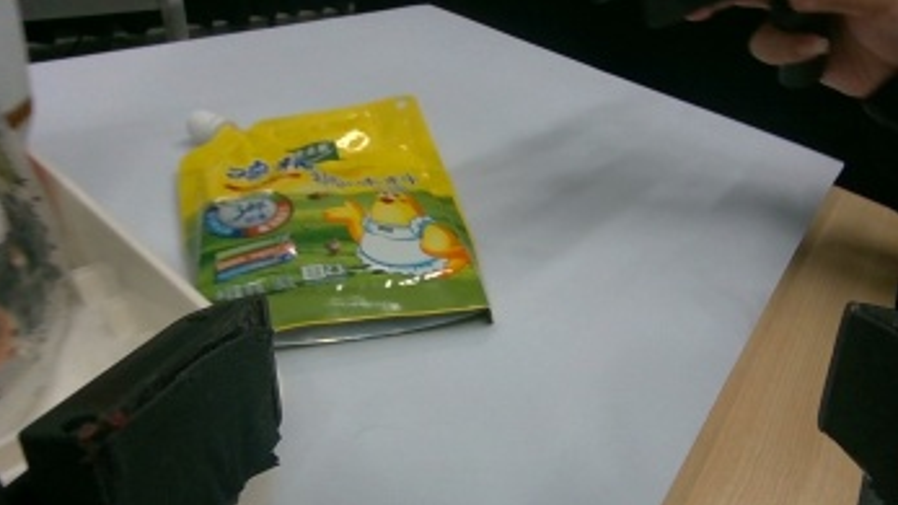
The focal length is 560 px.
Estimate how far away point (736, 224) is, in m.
0.395
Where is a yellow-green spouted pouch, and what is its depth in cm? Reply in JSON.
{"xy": [324, 229], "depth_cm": 26.9}
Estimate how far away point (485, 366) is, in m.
0.253
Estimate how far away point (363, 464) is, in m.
0.206
